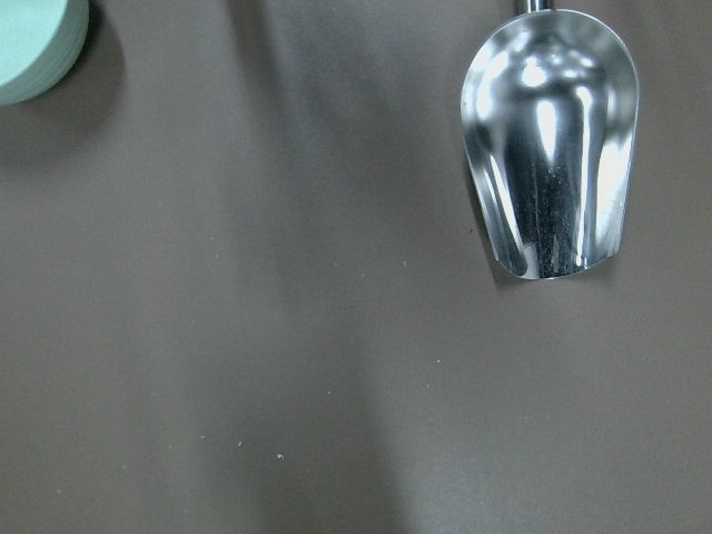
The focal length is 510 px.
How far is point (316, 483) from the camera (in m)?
0.316
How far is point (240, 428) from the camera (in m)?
0.323
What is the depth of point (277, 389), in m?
0.322
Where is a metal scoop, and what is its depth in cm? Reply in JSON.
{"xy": [550, 89], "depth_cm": 28.5}
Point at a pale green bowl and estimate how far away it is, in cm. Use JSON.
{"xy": [28, 63], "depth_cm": 29.3}
